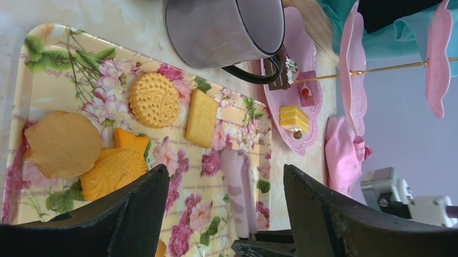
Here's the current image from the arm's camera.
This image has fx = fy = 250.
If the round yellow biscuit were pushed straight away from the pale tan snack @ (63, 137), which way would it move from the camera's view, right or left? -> right
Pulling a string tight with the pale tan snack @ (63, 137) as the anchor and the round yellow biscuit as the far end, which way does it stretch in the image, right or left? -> right
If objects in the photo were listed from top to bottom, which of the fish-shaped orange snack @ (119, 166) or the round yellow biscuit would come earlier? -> the round yellow biscuit
